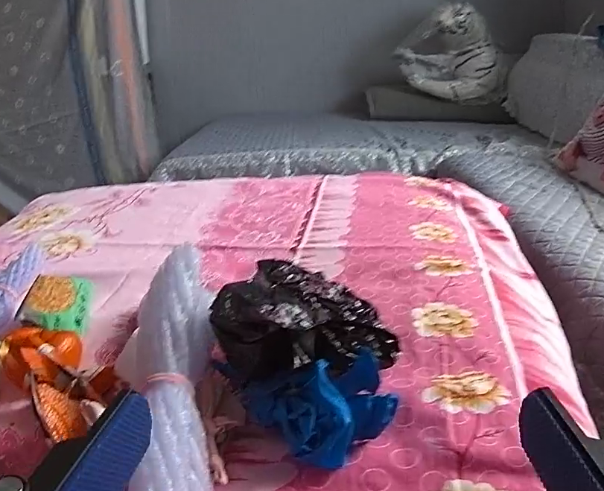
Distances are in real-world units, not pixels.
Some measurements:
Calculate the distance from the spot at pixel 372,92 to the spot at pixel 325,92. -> 33 cm
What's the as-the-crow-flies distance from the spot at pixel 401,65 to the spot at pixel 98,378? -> 208 cm
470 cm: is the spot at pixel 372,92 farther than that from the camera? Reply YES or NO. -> NO
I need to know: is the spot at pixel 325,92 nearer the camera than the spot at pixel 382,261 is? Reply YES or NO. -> NO
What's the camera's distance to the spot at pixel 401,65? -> 202 cm
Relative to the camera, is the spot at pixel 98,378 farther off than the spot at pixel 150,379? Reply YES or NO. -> YES
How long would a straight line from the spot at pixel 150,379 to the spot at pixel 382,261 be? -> 27 cm
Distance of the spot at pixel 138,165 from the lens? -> 194 cm
